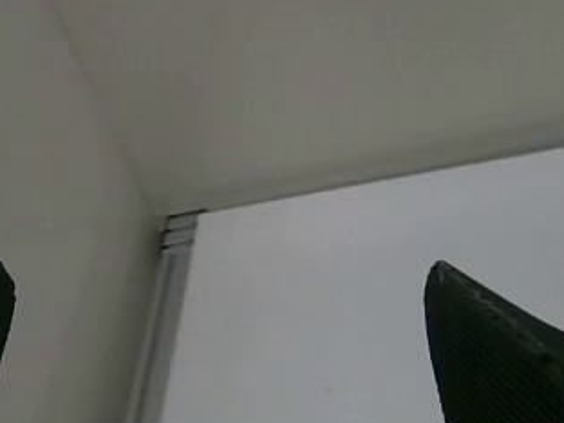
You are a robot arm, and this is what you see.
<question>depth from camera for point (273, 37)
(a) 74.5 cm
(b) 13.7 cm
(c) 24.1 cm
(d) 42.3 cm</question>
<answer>a</answer>
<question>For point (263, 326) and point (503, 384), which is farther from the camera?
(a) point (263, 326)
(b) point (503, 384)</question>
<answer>a</answer>
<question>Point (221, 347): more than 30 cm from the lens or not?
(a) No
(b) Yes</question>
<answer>b</answer>
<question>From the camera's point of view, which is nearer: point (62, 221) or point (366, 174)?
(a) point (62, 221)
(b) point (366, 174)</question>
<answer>a</answer>
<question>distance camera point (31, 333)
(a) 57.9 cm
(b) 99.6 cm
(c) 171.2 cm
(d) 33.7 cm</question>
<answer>a</answer>
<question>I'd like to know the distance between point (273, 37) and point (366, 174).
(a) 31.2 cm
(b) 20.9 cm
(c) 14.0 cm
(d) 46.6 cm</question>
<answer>b</answer>
